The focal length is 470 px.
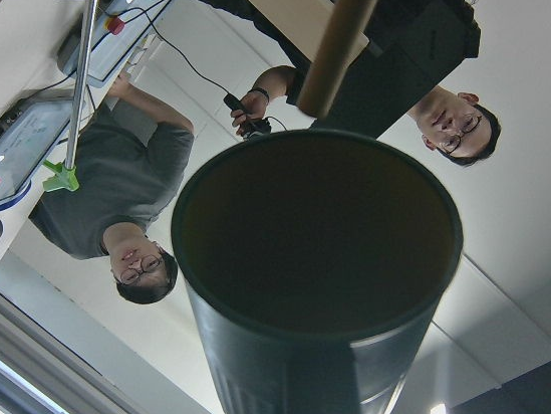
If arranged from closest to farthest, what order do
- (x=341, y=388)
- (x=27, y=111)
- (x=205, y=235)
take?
1. (x=341, y=388)
2. (x=205, y=235)
3. (x=27, y=111)

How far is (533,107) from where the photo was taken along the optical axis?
2108 millimetres

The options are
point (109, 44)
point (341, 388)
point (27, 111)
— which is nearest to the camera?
point (341, 388)

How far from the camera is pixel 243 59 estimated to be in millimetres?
2310

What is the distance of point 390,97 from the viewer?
0.943 meters

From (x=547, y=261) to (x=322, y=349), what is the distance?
271.6cm

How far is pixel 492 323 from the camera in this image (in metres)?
2.643

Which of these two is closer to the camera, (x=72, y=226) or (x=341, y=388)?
(x=341, y=388)

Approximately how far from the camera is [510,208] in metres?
2.331

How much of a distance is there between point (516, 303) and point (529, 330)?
0.195 m

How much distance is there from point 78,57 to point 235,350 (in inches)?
31.53

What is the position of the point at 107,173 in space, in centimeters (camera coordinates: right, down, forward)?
(-52.6, -10.5, 146.9)

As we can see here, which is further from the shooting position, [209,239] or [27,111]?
[27,111]

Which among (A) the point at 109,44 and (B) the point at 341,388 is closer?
(B) the point at 341,388

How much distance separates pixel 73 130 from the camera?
938mm

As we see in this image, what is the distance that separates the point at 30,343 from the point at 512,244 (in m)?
2.404

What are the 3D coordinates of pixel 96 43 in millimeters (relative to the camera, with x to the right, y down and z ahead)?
(-315, -287, 825)

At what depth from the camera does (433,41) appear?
881mm

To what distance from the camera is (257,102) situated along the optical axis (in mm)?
1304

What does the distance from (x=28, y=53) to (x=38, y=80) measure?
101 millimetres

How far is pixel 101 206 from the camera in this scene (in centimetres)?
147.8

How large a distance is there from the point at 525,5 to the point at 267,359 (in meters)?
2.268

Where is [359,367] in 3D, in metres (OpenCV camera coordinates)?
(0.021, 0.040, 0.116)
